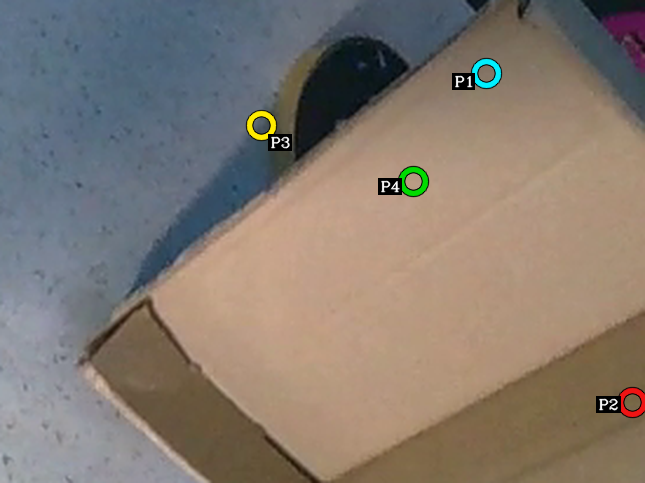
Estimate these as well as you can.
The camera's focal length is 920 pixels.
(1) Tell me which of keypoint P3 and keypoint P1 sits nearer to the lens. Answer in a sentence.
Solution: Keypoint P1 is closest.
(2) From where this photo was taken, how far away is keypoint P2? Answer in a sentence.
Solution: That's 41.1 cm.
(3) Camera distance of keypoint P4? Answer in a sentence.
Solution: It's about 40.0 cm away.
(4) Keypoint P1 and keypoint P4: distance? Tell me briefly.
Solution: Best guess: 6.2 cm.
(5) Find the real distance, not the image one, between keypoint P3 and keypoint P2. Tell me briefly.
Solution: 27.7 cm or so.
